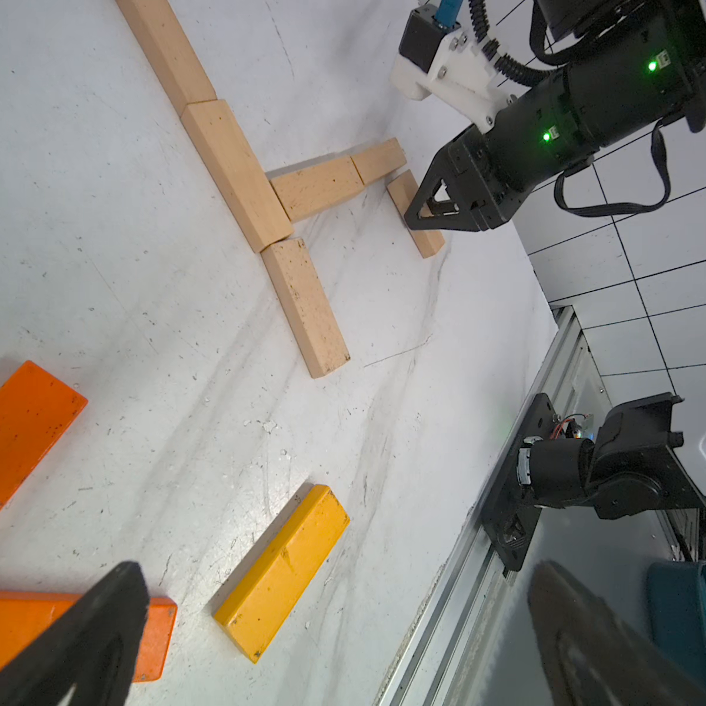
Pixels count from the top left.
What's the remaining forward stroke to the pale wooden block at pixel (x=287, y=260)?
About 20.0 centimetres.
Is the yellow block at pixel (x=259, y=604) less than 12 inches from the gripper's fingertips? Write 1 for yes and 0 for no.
1
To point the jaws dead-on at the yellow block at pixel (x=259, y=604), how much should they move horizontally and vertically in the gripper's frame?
Left by 3.6 centimetres; down by 11.7 centimetres.
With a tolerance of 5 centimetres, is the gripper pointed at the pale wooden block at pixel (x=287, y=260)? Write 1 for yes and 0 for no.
1
